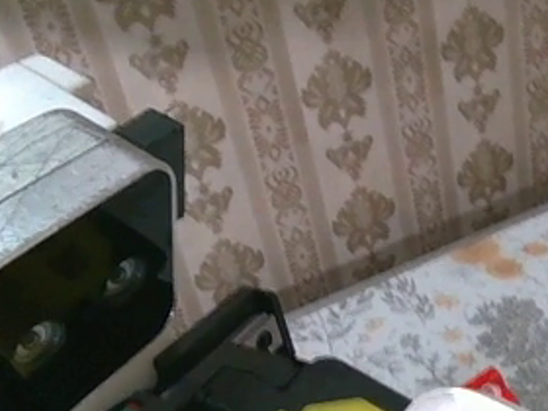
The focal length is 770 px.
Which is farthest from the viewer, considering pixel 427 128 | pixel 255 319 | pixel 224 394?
pixel 427 128

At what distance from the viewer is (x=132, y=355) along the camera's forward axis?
0.140 metres

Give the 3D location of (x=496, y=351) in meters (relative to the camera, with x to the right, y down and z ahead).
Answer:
(0.173, 0.113, 0.575)

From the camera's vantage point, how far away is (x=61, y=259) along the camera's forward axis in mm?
112

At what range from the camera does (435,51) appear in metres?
0.712

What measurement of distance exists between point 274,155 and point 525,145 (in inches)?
10.98

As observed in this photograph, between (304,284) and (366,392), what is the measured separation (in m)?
0.614

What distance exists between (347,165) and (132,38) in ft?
0.751

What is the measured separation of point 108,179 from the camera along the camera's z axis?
11.6 cm

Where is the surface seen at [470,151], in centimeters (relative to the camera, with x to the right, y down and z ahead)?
(20.1, -5.5, 76.8)

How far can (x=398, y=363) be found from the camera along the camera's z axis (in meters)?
0.592

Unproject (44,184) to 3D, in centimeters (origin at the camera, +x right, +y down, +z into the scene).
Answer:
(-3.3, -0.3, 11.4)

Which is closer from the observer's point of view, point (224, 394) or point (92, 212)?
point (92, 212)

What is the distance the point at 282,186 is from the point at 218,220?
2.63 inches

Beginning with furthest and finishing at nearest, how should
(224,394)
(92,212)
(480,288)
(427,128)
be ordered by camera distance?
(427,128)
(480,288)
(224,394)
(92,212)

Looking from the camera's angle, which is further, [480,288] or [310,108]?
[310,108]

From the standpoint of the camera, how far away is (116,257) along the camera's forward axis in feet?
0.401

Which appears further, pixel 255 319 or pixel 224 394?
pixel 255 319

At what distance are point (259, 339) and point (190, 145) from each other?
49.8 centimetres

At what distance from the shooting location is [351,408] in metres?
0.148

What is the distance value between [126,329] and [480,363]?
1.578ft

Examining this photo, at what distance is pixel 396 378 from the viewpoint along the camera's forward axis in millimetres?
579

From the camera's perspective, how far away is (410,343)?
1.999 ft
